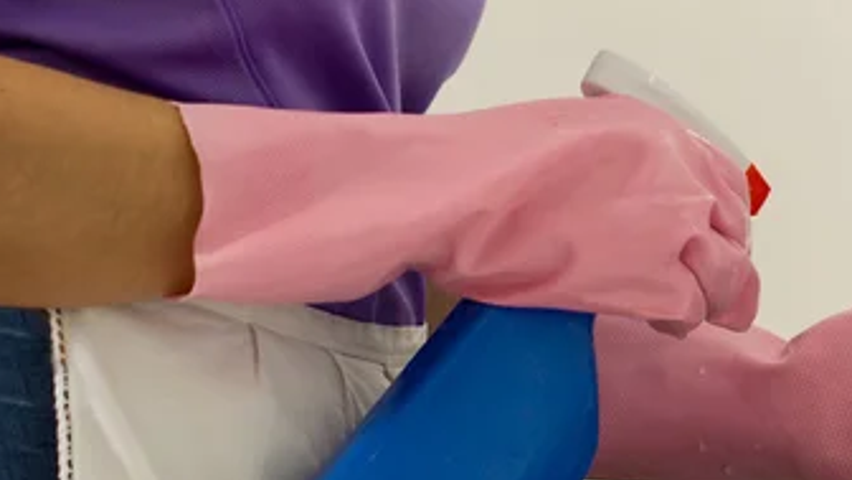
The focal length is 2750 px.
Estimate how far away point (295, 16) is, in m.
1.128
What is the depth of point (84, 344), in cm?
106.2
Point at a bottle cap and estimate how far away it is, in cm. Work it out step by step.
Position in the image: (675, 105)
Edges: (594, 57), (772, 189)
Size in pixels = √((772 − 594)² + (189 − 57)²) = 222 px
True size ≈ 9.7 cm
Depth = focal length × true size / size in pixels = 2750 × 9.7 / 222 = 120.2 cm
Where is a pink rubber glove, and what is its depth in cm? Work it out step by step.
Position in the image: (475, 209)
Edges: (206, 194), (744, 224)
Size in pixels = √((744 − 206)² + (224 − 194)²) = 539 px
True size ≈ 21.0 cm
Depth = focal length × true size / size in pixels = 2750 × 21.0 / 539 = 107.1 cm
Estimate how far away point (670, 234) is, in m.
1.074
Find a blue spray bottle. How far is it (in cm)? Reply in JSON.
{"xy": [460, 471], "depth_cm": 107.9}
